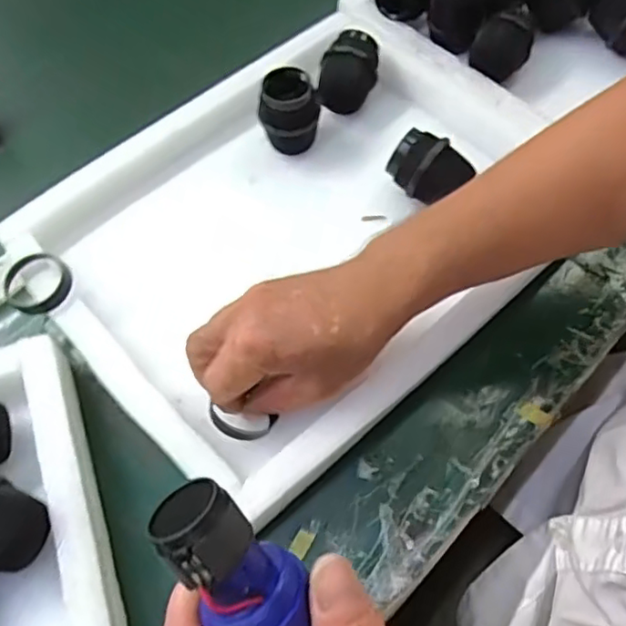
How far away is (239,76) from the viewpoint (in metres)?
0.51

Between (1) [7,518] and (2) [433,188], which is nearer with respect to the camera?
(1) [7,518]

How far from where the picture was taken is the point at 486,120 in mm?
496

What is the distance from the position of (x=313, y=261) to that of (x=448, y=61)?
0.700ft

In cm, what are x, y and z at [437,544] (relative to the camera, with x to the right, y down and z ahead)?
(7.6, 14.1, 37.2)

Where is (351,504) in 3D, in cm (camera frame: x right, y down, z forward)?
(2.4, 12.1, 38.6)

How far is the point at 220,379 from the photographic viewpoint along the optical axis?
353 mm

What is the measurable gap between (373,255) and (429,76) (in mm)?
234

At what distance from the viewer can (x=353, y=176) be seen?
1.613 feet

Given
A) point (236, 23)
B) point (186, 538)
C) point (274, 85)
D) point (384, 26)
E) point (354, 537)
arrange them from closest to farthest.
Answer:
point (186, 538)
point (354, 537)
point (274, 85)
point (384, 26)
point (236, 23)

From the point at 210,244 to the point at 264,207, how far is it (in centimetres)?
5.2

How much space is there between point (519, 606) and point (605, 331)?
0.650 feet

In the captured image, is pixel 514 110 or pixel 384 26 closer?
pixel 514 110

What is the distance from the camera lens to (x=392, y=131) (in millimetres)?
510

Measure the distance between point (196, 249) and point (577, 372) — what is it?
0.958ft

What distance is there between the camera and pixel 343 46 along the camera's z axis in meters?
0.49

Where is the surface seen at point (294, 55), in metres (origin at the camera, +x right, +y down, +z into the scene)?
(-0.015, -0.218, 0.519)

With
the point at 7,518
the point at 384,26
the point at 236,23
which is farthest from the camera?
the point at 236,23

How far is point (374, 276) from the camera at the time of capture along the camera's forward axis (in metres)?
0.34

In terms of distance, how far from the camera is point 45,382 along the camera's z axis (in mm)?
395

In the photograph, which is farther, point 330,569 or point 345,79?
point 345,79

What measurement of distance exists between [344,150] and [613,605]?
1.201 feet

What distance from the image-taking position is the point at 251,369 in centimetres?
34.3
